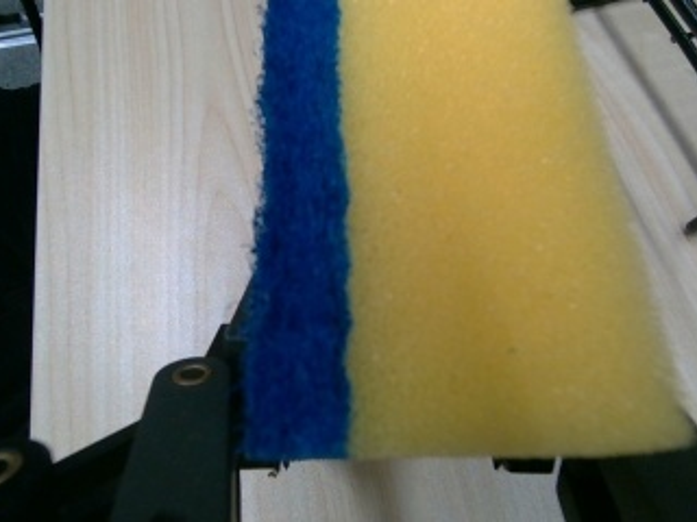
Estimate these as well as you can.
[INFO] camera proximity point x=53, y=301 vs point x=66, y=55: point x=53, y=301
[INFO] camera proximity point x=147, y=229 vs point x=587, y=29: point x=147, y=229
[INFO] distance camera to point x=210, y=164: 7.0 inches
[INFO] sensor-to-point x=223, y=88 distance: 7.5 inches
